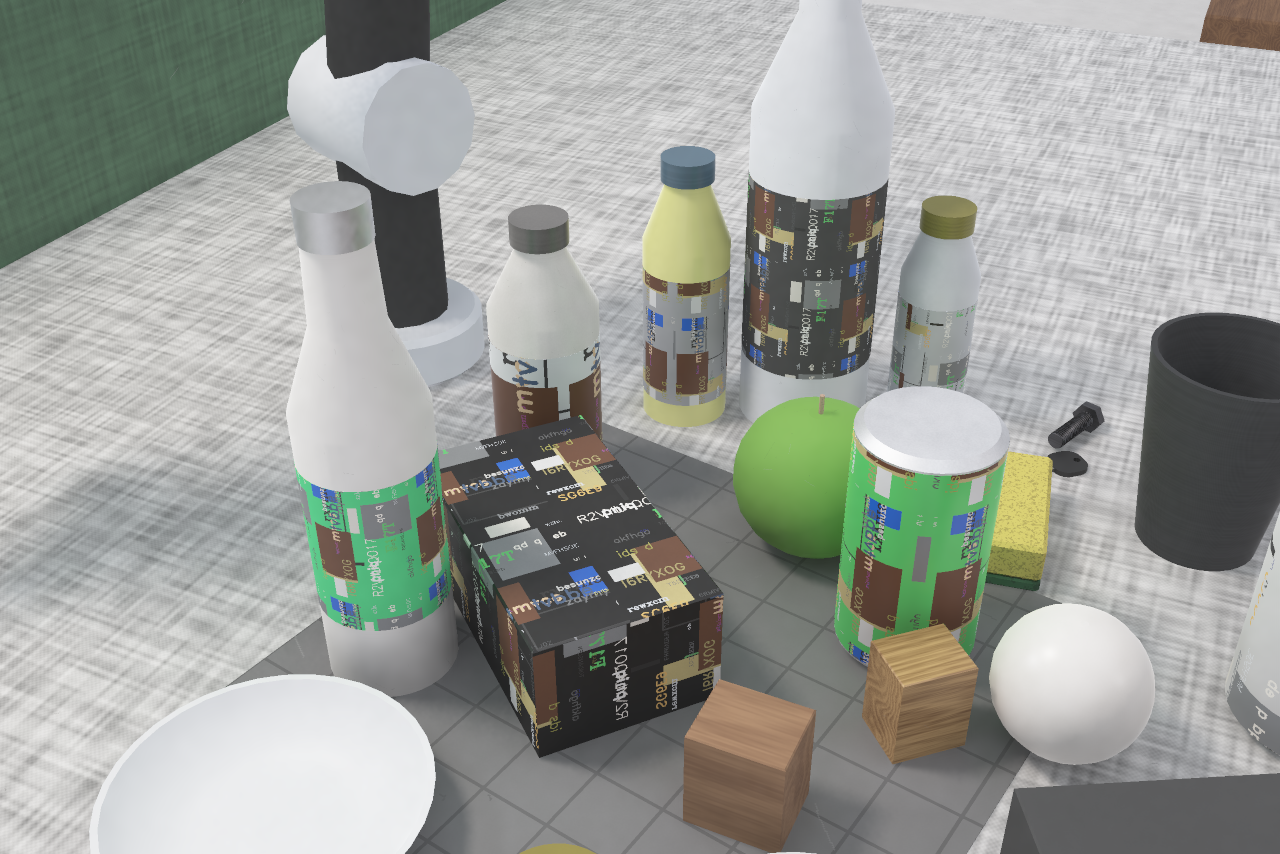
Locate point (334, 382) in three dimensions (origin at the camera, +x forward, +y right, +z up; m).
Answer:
(0.528, -0.120, 0.017)

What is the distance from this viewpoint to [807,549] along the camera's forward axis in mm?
663

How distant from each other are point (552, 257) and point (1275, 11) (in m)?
1.890

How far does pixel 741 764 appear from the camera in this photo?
0.516 meters

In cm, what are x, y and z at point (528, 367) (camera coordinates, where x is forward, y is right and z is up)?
(67.7, -5.6, 3.0)

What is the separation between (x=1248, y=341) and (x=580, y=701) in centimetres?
38.7

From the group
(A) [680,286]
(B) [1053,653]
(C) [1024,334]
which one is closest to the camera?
(B) [1053,653]

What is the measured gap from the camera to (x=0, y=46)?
3.057 feet

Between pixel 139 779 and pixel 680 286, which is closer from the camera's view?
pixel 139 779

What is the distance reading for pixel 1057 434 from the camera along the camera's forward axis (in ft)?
2.508

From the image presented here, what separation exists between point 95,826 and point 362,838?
10.1 centimetres

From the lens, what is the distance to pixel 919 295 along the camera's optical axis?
74.9cm

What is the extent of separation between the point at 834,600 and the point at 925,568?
9.4cm

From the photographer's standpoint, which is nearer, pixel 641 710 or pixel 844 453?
pixel 641 710

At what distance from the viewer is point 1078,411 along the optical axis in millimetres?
788

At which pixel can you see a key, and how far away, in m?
(1068, 464), 0.756 m

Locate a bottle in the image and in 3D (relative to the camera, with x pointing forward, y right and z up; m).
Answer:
(543, 328), at (0.665, -0.048, 0.049)

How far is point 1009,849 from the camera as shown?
52.2 cm

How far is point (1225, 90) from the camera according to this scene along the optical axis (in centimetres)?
127.9
